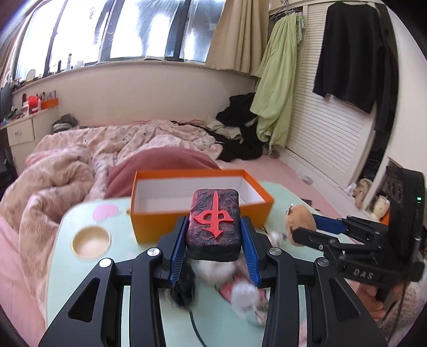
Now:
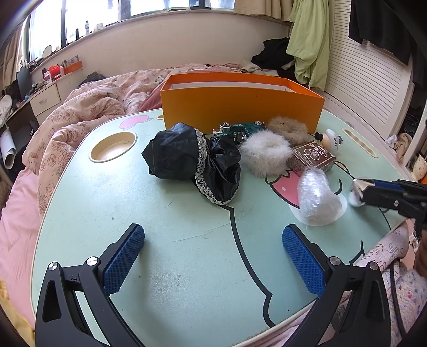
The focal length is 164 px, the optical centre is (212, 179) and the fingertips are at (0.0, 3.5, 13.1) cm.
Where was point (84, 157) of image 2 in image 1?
[67, 247]
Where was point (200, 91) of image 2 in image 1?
[163, 216]
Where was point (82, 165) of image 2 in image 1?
[67, 256]
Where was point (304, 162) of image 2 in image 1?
[244, 273]
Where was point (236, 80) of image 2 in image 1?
[196, 177]
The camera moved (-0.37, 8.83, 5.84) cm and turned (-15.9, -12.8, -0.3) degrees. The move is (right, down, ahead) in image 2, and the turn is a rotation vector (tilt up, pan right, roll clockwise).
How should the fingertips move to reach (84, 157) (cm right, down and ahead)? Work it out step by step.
Same point in image 1: (67, 247)
Lens distortion: too large to triangulate
Depth by eye ≈ 18.9 cm
Right of the camera ≈ -19.1 cm
Down from the camera ≈ -3.2 cm
Offset = (right, down, depth) - fingertips = (-19.1, -3.2, 18.9) - (0.0, 3.5, 13.1) = (-19.1, -6.7, 5.8) cm
Would closing now pinch that exact spot? no
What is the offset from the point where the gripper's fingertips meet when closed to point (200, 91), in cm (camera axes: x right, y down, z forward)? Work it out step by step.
Same point in image 1: (163, 216)
Lens distortion: too large to triangulate
Depth by eye ≈ 17.1 cm
Right of the camera ≈ -1.5 cm
Down from the camera ≈ -10.2 cm
Offset = (right, down, depth) - fingertips = (-1.5, -10.2, 17.1) - (0.0, 3.5, 13.1) = (-1.5, -13.7, 4.0) cm
Would closing now pinch that exact spot? no
